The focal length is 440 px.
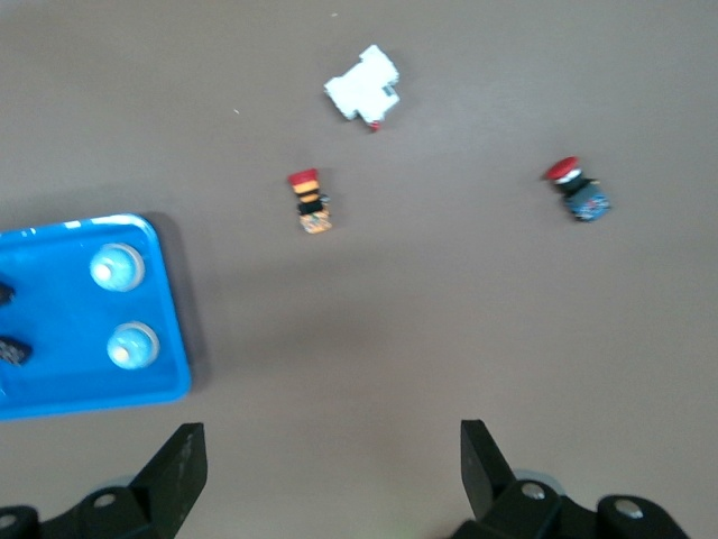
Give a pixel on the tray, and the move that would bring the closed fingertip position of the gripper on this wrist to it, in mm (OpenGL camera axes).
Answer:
(168, 381), offset (-265, -97, -453)

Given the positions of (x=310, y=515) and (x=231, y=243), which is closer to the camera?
(x=231, y=243)

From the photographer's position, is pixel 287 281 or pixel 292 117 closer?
pixel 292 117

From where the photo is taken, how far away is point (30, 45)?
0.55 meters

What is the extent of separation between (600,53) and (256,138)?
428 millimetres

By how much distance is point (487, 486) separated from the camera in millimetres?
116

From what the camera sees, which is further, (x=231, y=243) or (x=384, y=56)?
(x=231, y=243)

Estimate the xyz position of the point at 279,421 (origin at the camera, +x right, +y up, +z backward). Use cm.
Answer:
(-11.9, -21.8, -62.9)

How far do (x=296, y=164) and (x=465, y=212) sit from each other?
224mm

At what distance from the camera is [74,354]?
24.74 inches

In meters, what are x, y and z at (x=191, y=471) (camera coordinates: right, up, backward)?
(-0.054, -0.063, -0.137)

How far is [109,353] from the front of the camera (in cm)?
57.9

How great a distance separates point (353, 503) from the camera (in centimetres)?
64.9

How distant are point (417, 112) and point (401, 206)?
0.380 ft

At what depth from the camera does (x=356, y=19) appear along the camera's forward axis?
1.699 ft

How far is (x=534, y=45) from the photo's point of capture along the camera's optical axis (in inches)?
20.08

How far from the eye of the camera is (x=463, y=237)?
1.837ft

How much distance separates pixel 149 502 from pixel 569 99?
57.5 centimetres
